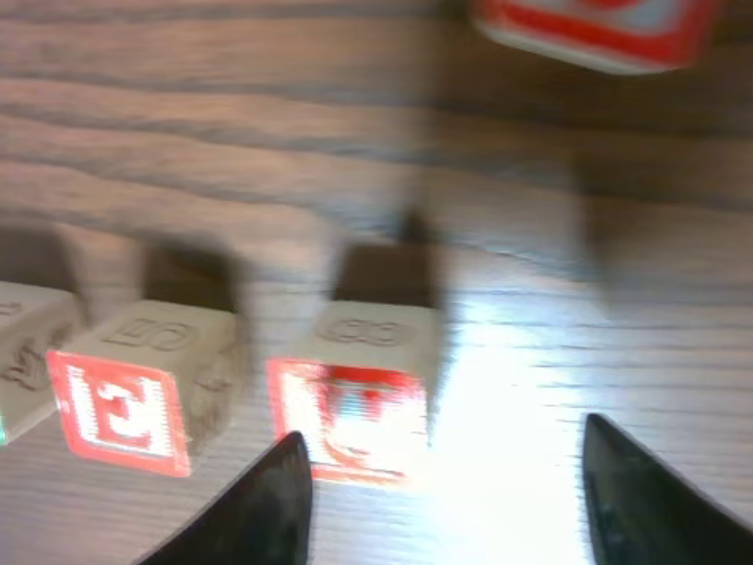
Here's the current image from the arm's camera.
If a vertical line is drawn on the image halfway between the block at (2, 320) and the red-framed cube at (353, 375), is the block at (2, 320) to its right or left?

Left

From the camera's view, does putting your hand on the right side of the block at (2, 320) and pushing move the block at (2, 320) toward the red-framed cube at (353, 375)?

No

